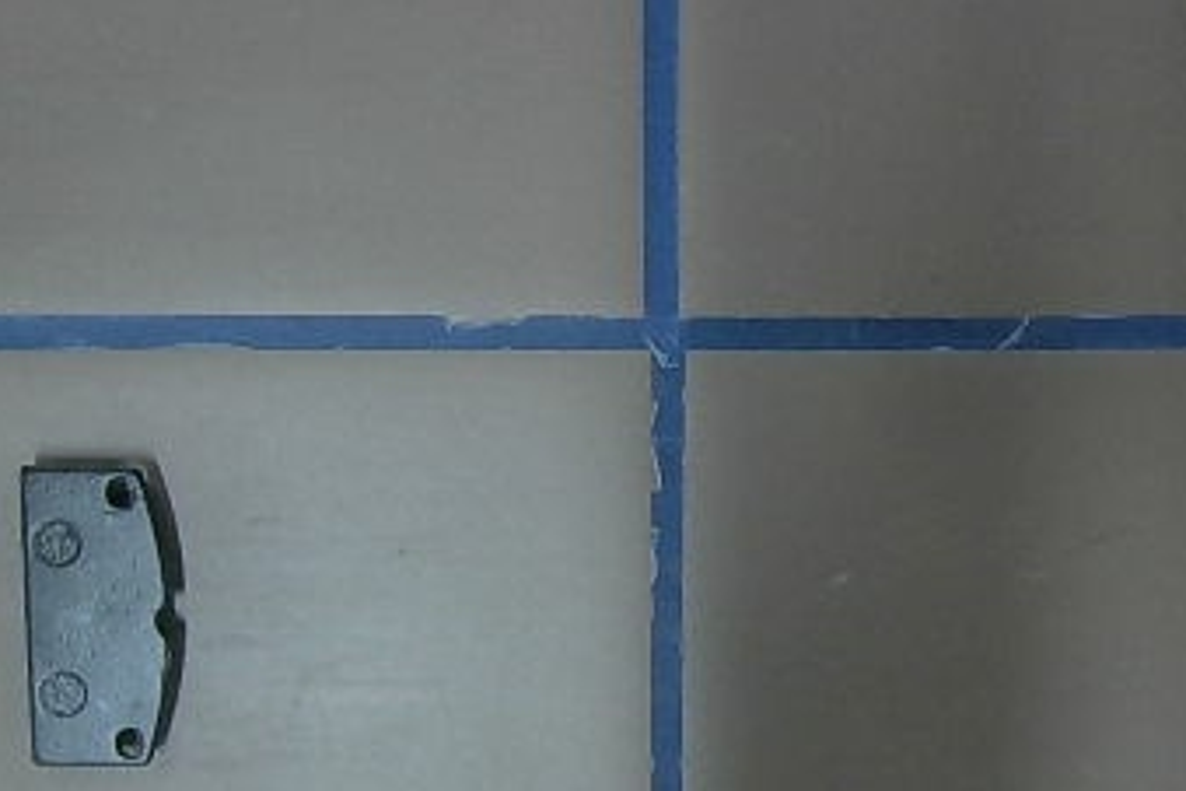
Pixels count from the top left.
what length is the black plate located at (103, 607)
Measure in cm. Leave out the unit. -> 9.2
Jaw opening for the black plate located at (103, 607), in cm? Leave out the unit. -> 4.4
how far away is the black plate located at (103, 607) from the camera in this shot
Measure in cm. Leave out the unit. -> 47.4
